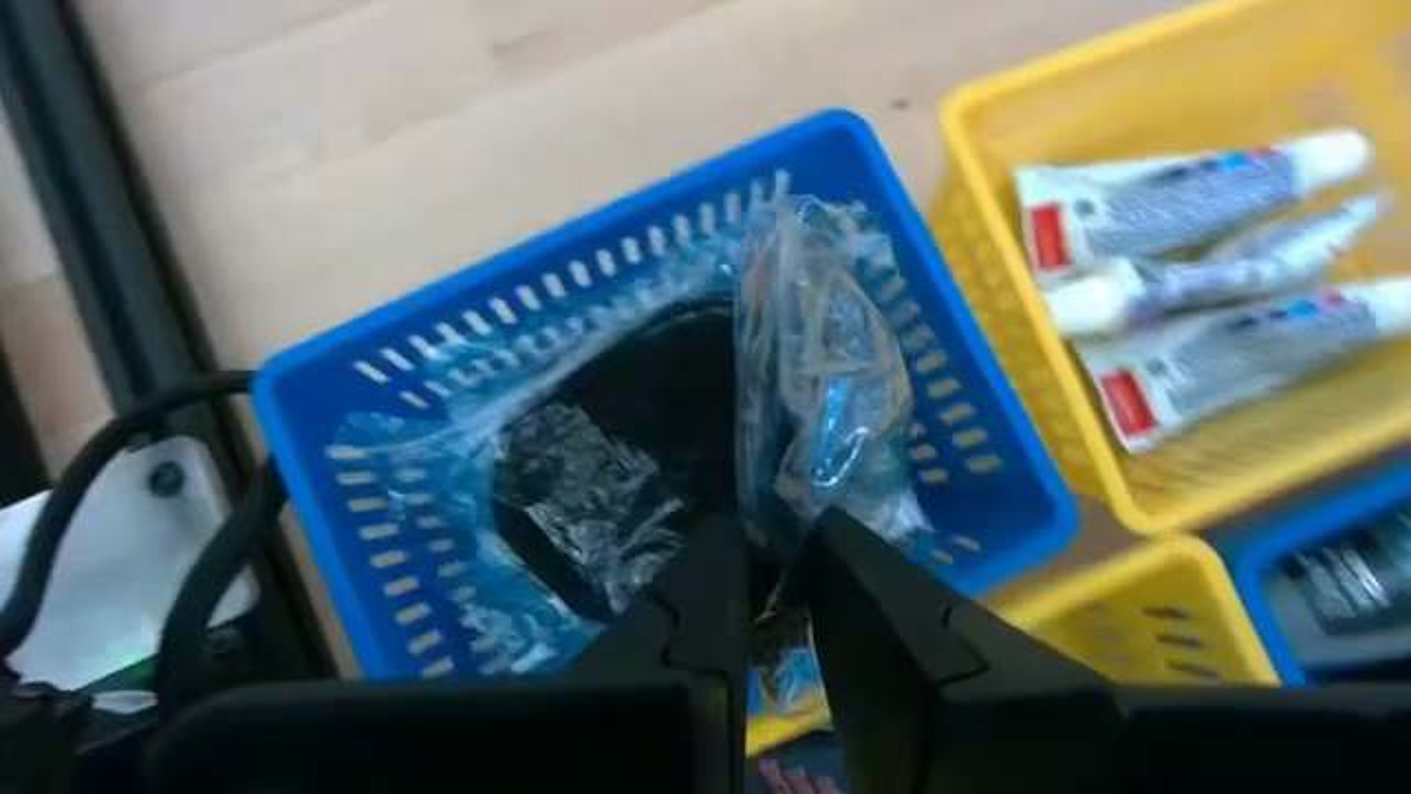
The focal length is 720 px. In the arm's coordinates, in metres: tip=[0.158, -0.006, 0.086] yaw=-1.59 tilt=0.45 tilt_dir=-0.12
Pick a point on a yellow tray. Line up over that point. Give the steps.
Yellow tray: at (1323, 65)
Spot straight below the gripper: (729, 504)
Gap right in the image ≈ 0.183 m
Gap up in the image ≈ 0.134 m
Image right, in the arm's axes = (cos(yaw), sin(yaw)) = (cos(-1.59), sin(-1.59)) = (-0.019, -1.000)
Image up, in the arm's axes = (-sin(yaw), cos(yaw)) = (1.000, -0.019)
Move = gap right × image right + gap up × image up = 0.183 × (-0.019, -1.000) + 0.134 × (1.000, -0.019) = (0.131, -0.186) m
New position = tip + move = (0.158, -0.006) + (0.131, -0.186) = (0.289, -0.192) m
Length of the move = √(0.131² + (-0.186)²) = 0.228 m
Already lined up (within 0.02 m)? 0.228 ≥ 0.02, so no
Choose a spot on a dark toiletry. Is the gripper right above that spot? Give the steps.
Dark toiletry: at (640, 451)
Spot straight below the gripper: (729, 504)
Gap right in the image ≈ -0.024 m
Gap up in the image ≈ 0.015 m
Image right, in the arm's axes = (cos(yaw), sin(yaw)) = (cos(-1.59), sin(-1.59)) = (-0.019, -1.000)
Image up, in the arm's axes = (-sin(yaw), cos(yaw)) = (1.000, -0.019)
Move = gap right × image right + gap up × image up = -0.024 × (-0.019, -1.000) + 0.015 × (1.000, -0.019) = (0.015, 0.024) m
New position = tip + move = (0.158, -0.006) + (0.015, 0.024) = (0.173, 0.018) m
Length of the move = √(0.015² + 0.024²) = 0.028 m
Lined up (within 0.02 m)? 0.028 ≥ 0.02, so no
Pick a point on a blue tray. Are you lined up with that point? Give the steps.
Blue tray: at (389, 409)
Spot straight below the gripper: (729, 504)
Gap right in the image ≈ -0.084 m
Gap up in the image ≈ 0.024 m
Image right, in the arm's axes = (cos(yaw), sin(yaw)) = (cos(-1.59), sin(-1.59)) = (-0.019, -1.000)
Image up, in the arm's axes = (-sin(yaw), cos(yaw)) = (1.000, -0.019)
Move = gap right × image right + gap up × image up = -0.084 × (-0.019, -1.000) + 0.024 × (1.000, -0.019) = (0.026, 0.084) m
New position = tip + move = (0.158, -0.006) + (0.026, 0.084) = (0.184, 0.078) m
Length of the move = √(0.026² + 0.084²) = 0.088 m
Lined up (within 0.02 m)? 0.088 ≥ 0.02, so no
